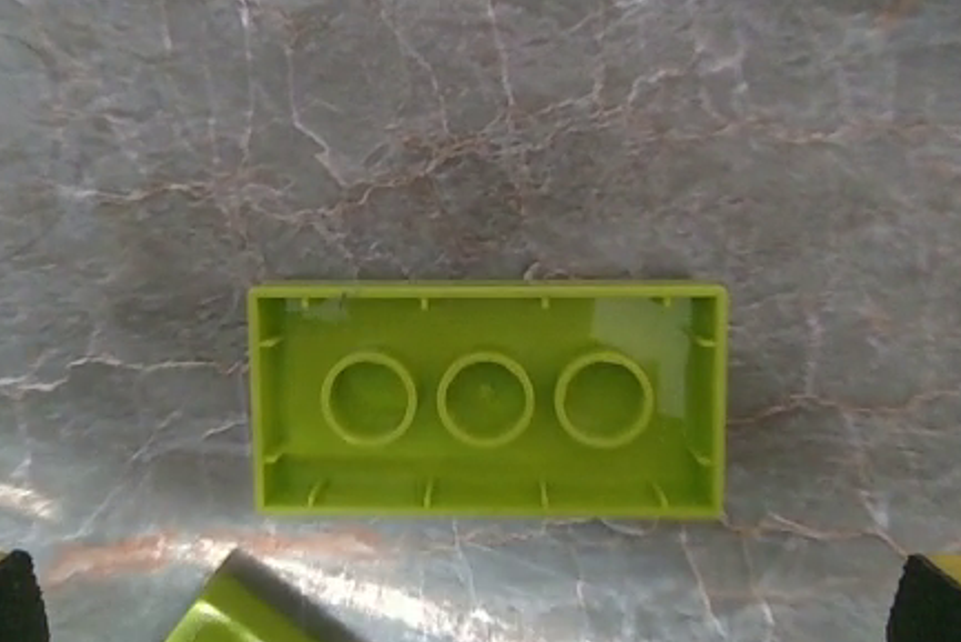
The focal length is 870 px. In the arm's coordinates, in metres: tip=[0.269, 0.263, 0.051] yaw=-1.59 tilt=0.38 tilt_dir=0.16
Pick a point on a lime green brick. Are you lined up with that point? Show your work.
Lime green brick: at (489, 398)
Going straight down, the gripper lands at: (478, 510)
Error right in the picture ≈ 0.002 m
Error up in the picture ≈ 0.015 m
Picture right, in the arm's axes = (cos(yaw), sin(yaw)) = (cos(-1.59), sin(-1.59)) = (-0.019, -1.000)
Picture up, in the arm's axes = (-sin(yaw), cos(yaw)) = (1.000, -0.019)
Move = error right × picture right + error up × picture up = 0.002 × (-0.019, -1.000) + 0.015 × (1.000, -0.019) = (0.015, -0.002) m
New position = tip + move = (0.269, 0.263) + (0.015, -0.002) = (0.284, 0.261) m
Length of the move = √(0.015² + (-0.002)²) = 0.015 m
Lined up (within 0.02 m)? 0.015 < 0.02, so yes
